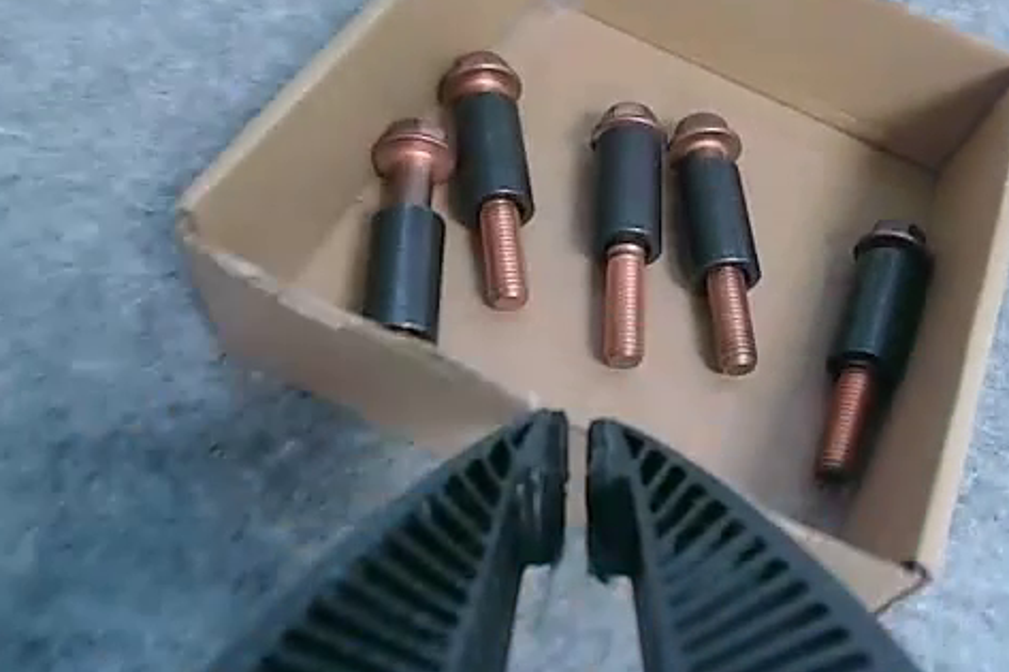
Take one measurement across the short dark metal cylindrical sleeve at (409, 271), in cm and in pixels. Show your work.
Actual size ≈ 1.7 cm
Edge pixels: (367, 267), (439, 274)
Size in the image = √((439 - 367)² + (274 - 267)²) = 72 px
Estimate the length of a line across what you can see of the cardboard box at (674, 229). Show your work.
Actual size ≈ 15.5 cm
Edge pixels: (307, 68), (983, 366)
Size in the image = √((983 - 307)² + (366 - 68)²) = 739 px
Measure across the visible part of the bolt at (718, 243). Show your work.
Actual size ≈ 1.7 cm
Edge pixels: (688, 248), (752, 239)
Size in the image = √((752 - 688)² + (248 - 239)²) = 65 px
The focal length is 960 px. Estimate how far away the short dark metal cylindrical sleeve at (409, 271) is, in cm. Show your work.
Distance = focal length × actual size / size in the image = 960 × 1.7 / 72 = 22.7 cm
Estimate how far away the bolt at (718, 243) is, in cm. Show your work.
Distance = focal length × actual size / size in the image = 960 × 1.7 / 65 = 25.1 cm
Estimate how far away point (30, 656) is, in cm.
17.9
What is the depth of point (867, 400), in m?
0.234
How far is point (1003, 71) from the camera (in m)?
0.265
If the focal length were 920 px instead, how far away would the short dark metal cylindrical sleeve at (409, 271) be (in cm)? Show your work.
Distance = focal length × actual size / size in the image = 920 × 1.7 / 72 = 21.7 cm
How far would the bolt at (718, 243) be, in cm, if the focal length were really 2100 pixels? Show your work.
Distance = focal length × actual size / size in the image = 2100 × 1.7 / 65 = 54.9 cm
